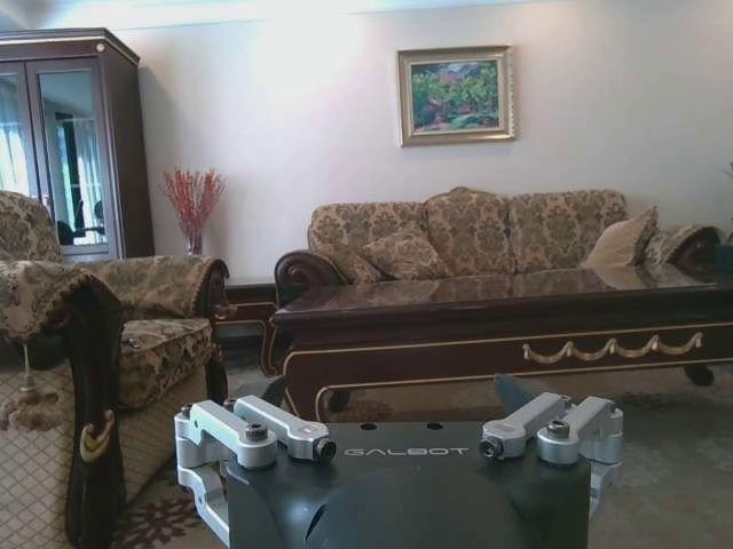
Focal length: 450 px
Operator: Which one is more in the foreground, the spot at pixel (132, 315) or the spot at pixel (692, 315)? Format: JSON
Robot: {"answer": "spot at pixel (692, 315)"}
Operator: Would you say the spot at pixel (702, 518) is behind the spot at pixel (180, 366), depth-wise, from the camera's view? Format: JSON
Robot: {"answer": false}
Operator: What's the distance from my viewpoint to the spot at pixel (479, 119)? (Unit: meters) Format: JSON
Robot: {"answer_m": 3.13}
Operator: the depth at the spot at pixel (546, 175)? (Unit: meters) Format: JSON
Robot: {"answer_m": 3.15}
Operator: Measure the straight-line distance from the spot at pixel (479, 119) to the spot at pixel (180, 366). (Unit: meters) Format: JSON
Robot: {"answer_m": 2.63}
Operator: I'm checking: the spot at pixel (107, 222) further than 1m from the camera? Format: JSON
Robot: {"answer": true}
